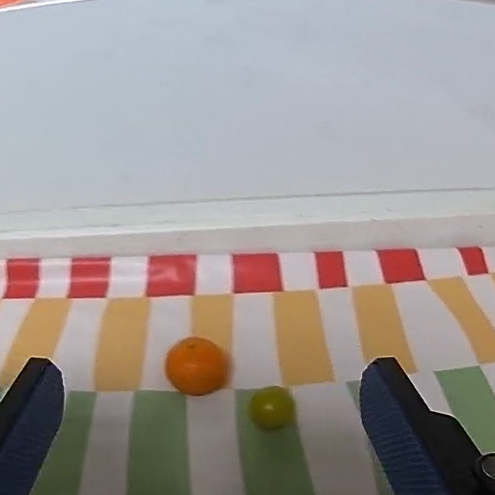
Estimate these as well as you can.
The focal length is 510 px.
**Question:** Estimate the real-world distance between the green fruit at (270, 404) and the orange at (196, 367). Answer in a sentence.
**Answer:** As the crow flies, the green fruit at (270, 404) to the orange at (196, 367) is 5.6 centimeters.

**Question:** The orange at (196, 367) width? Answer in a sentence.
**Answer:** The orange at (196, 367) is roughly 4.3 centimeters across.

